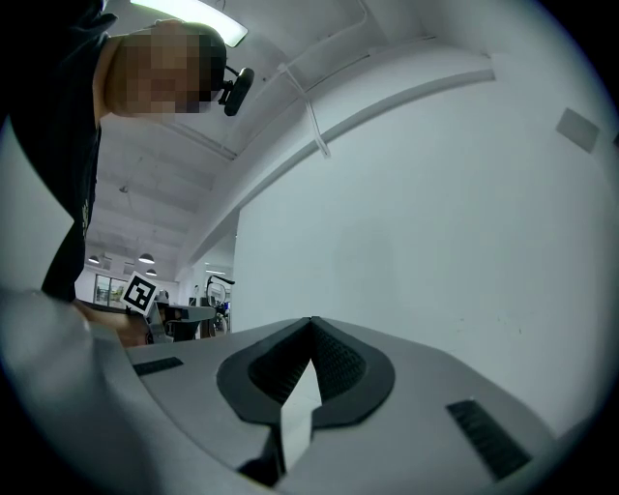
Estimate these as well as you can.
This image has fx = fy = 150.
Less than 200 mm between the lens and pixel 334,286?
No.
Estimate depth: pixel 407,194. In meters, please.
0.465 m.
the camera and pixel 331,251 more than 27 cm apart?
Yes.
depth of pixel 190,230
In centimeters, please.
366.1 cm.
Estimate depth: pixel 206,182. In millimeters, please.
2640 mm.
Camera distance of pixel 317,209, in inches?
28.4 in.
